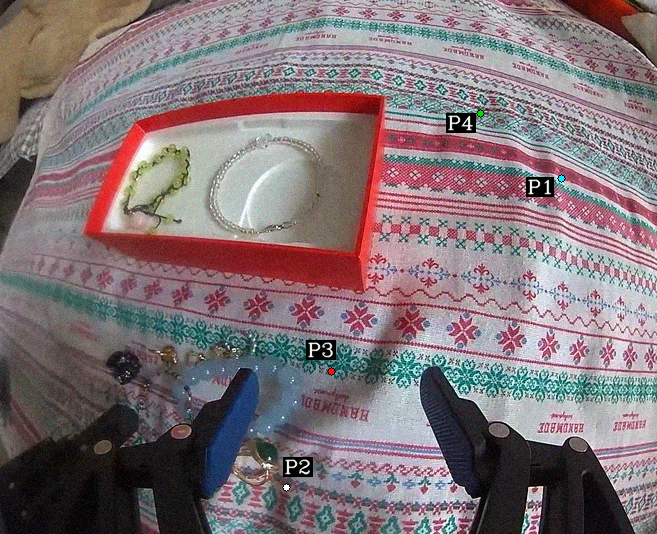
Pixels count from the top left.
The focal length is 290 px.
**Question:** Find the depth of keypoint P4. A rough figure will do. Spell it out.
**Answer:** One hundred eighty-four millimetres.

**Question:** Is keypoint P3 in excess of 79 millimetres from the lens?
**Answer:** Yes.

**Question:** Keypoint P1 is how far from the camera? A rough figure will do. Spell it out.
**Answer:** One hundred fifty-four millimetres.

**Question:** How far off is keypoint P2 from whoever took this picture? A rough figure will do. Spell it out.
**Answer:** One hundred twenty-eight millimetres.

